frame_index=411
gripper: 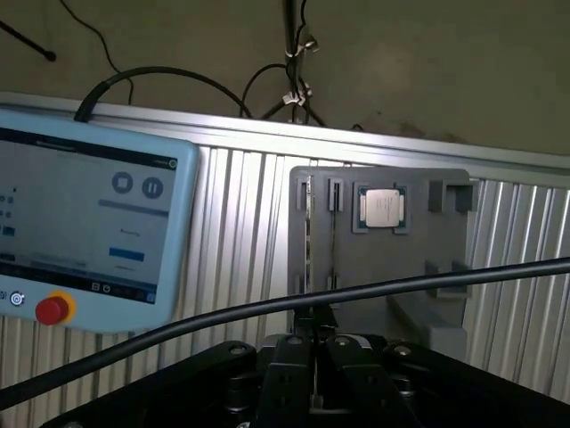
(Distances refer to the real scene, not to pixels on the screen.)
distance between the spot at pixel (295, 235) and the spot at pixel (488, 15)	1.269 metres
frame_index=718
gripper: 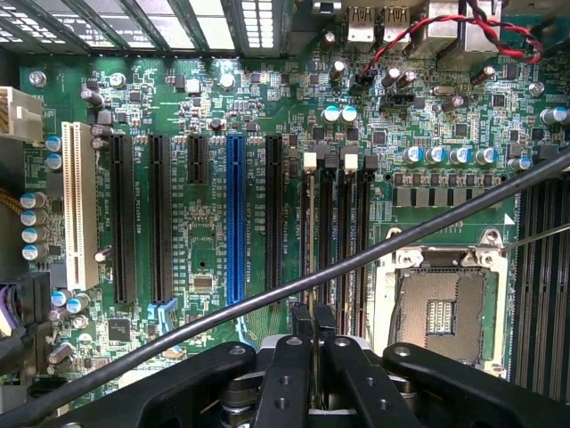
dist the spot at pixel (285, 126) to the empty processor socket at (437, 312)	0.135 metres
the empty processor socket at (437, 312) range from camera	0.199 metres
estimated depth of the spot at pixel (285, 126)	0.191 metres
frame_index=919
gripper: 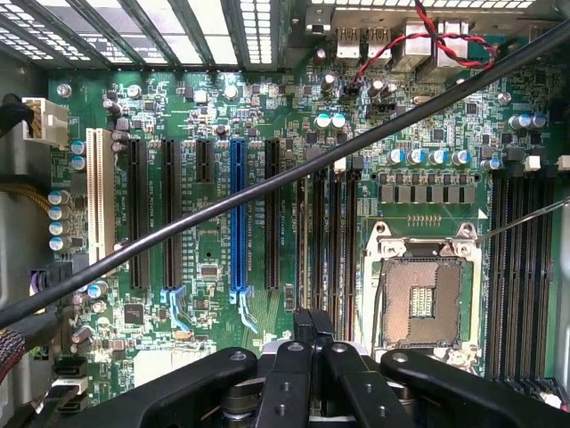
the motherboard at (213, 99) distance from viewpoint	0.214 metres
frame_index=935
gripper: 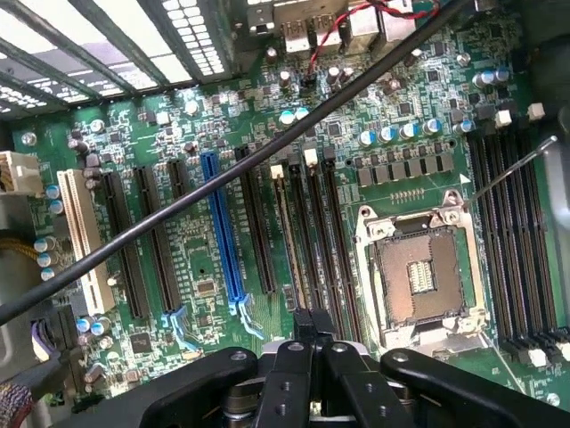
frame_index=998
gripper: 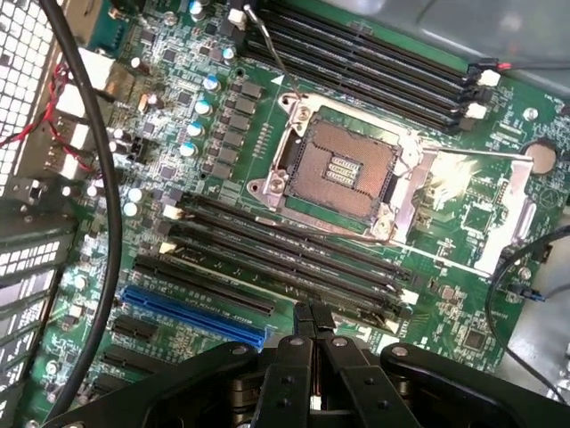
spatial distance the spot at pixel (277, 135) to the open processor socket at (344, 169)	0.046 metres
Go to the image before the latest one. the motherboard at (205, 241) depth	0.218 metres
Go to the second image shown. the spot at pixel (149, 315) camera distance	0.186 metres
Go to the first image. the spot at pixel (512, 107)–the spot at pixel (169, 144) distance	1.273 metres
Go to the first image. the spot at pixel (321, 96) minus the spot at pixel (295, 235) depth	0.797 metres
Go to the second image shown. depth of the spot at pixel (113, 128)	0.188 metres
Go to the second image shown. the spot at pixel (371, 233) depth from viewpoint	0.196 metres
